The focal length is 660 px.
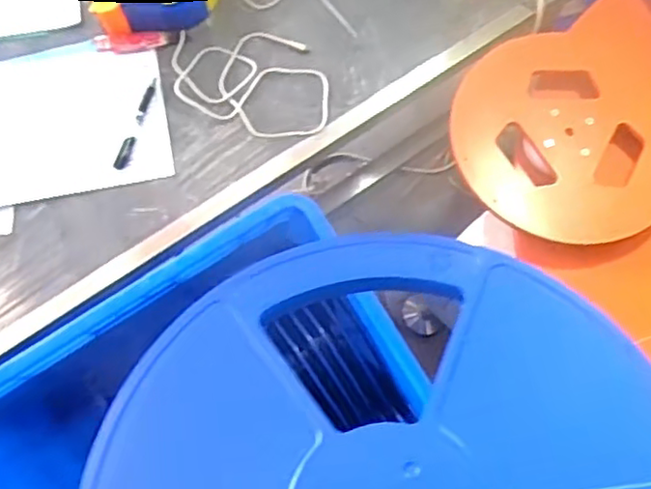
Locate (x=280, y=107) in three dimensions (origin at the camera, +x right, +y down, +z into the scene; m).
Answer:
(-0.060, -0.184, 0.892)

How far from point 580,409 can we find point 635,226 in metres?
0.48

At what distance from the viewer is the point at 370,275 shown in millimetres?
394

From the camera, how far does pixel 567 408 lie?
355 millimetres

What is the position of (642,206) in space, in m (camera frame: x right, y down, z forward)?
(0.364, -0.044, 0.762)

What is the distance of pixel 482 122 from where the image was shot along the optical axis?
79.0cm

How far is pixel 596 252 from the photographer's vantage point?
0.78 metres

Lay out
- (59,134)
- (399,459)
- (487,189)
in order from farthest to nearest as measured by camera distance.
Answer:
(59,134) > (487,189) > (399,459)

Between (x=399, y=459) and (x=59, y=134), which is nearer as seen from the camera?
(x=399, y=459)

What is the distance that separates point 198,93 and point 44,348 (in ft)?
1.24

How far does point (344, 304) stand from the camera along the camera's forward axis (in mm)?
388

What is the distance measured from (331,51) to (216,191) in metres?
0.26

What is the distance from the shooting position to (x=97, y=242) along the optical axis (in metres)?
0.83

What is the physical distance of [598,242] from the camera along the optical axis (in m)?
0.76

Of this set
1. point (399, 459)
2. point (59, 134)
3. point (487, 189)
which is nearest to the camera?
point (399, 459)

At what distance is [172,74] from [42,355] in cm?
40.0

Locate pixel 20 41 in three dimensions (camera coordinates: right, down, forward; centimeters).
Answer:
(-42.0, -28.0, 91.5)

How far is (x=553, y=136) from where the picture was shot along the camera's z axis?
30.82 inches

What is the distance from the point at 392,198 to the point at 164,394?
3.349ft

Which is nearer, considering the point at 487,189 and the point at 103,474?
the point at 103,474

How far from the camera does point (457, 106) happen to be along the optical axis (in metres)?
0.80

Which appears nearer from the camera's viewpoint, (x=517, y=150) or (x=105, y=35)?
(x=517, y=150)

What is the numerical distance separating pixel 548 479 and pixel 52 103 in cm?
78.5
